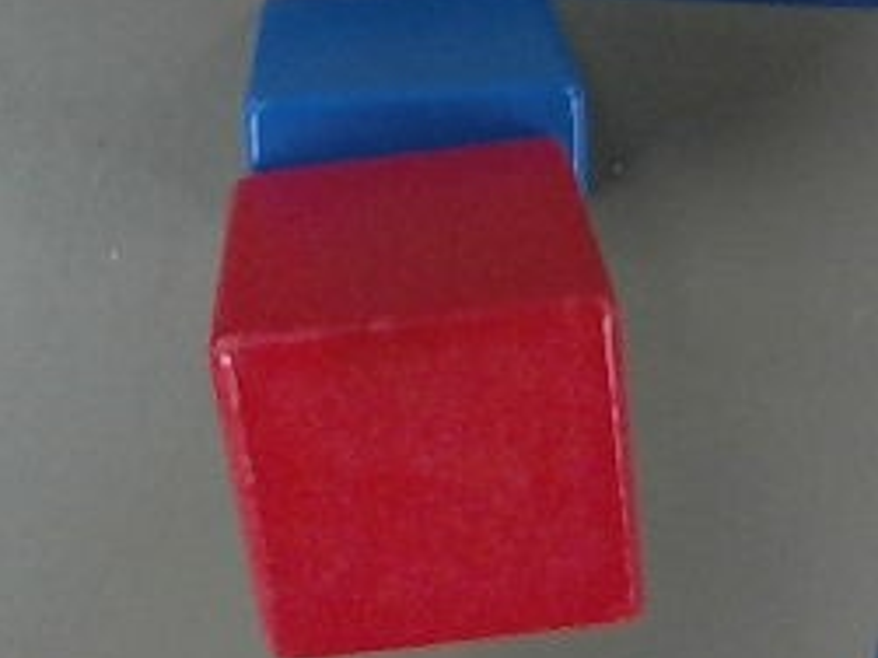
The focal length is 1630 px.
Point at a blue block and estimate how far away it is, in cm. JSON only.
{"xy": [397, 71], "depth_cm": 23.7}
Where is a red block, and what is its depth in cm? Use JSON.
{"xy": [418, 362], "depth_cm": 19.5}
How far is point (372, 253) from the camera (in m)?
0.209
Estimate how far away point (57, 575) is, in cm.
32.0
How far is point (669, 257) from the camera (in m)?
0.293
